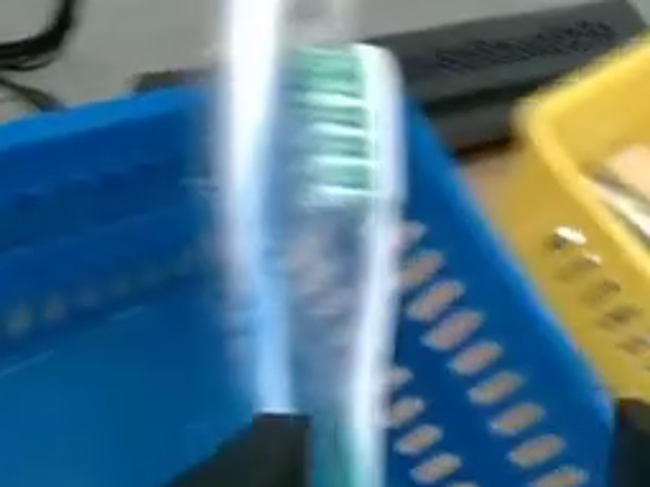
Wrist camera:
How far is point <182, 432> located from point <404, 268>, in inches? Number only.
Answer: 2
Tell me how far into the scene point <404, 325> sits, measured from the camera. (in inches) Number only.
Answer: 7
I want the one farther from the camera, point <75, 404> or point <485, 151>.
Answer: point <485, 151>
